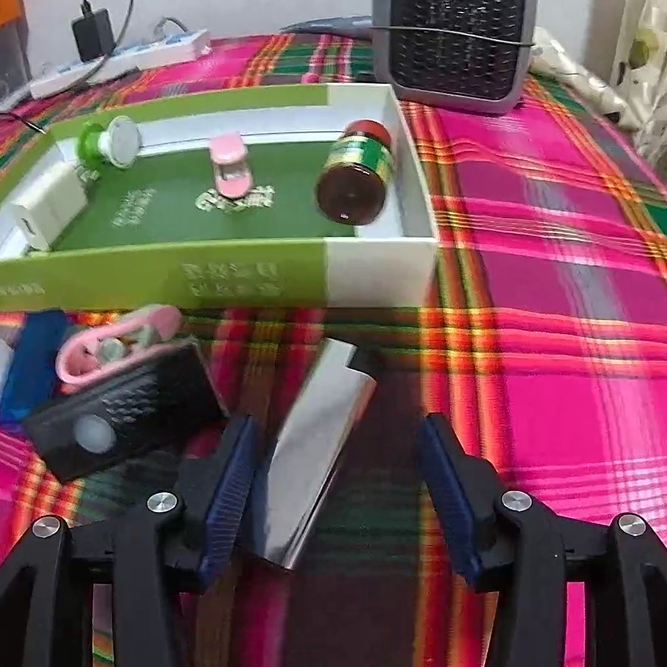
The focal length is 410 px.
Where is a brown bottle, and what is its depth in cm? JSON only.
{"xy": [355, 175], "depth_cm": 16.1}
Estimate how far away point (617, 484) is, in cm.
10.7
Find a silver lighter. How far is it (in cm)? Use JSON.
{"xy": [318, 446], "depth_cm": 11.5}
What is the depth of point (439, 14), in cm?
20.9
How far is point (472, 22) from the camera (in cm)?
20.8
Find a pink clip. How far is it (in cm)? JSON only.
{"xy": [229, 165], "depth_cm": 18.2}
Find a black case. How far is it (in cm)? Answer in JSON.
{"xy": [126, 407], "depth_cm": 10.7}
